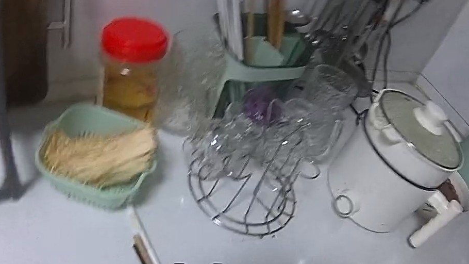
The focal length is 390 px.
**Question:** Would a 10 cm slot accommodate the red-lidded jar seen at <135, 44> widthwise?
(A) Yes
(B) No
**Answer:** A

